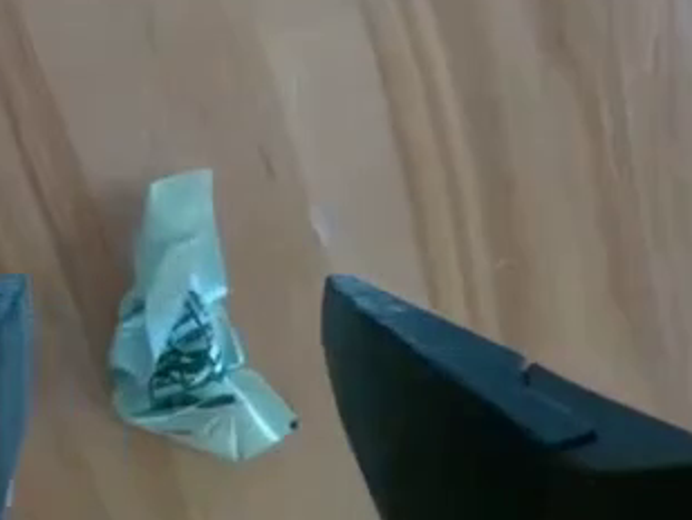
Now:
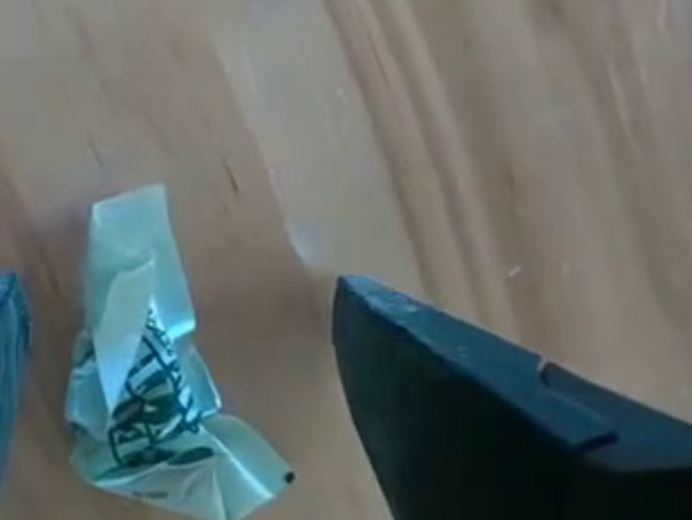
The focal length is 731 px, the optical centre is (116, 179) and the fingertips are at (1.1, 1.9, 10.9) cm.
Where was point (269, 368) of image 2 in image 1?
[285, 330]
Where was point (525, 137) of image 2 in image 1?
[521, 157]
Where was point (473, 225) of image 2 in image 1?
[470, 224]
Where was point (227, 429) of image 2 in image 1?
[246, 381]
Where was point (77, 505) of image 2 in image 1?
[114, 440]
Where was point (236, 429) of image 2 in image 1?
[253, 382]
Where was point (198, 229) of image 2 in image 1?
[237, 207]
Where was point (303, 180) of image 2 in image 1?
[329, 172]
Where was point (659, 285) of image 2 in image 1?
[619, 282]
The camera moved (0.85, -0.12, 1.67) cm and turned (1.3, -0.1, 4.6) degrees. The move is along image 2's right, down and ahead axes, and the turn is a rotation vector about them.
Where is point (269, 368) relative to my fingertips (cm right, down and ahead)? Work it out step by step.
Same point in image 1: (285, 330)
Lens distortion: small
Without the rotation = (285, 330) rotated by (-1.3, 0.1, -4.6) degrees = (299, 333)
Shift in y = 333 - 368 = -35 px
Pixels from centre = 333 - 179 = 154 px
Depth = (focal length * move down - pixels from centre * move ahead) / shift = (731 * (-0.12) - 154 * 1.67) / (-35) = (-87.72 - 257.18) / (-35) = -344.9 / (-35) = 9.9 cm
Right of the camera = (x - centre x) * depth / focal length = (269 - 116) * 9.9 / 731 = 2.1 cm
Down from the camera = (y - centre y) * depth / focal length = (368 - 179) * 9.9 / 731 = 2.6 cm
Offset = (right, down, depth) - fingertips = (2.1, 2.6, 9.9) - (1.1, 1.9, 10.9) = (1.0, 0.7, -1.0) cm
Between the fingers? yes
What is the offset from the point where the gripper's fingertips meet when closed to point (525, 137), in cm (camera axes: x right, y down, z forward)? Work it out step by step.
Same point in image 1: (521, 157)
Lens distortion: small
Without the rotation = (521, 157) rotated by (-1.3, 0.1, -4.6) degrees = (520, 141)
Shift in x = 520 - 525 = -5 px, too small to triangulate
Depth by eye: about 9.5 cm
Right of the camera = (x - centre x) * depth / focal length = (525 - 116) * 9.5 / 731 = 5.3 cm
Down from the camera = (y - centre y) * depth / focal length = (137 - 179) * 9.5 / 731 = -0.5 cm
Offset = (right, down, depth) - fingertips = (5.3, -0.5, 9.5) - (1.1, 1.9, 10.9) = (4.2, -2.4, -1.4) cm
Between the fingers? no
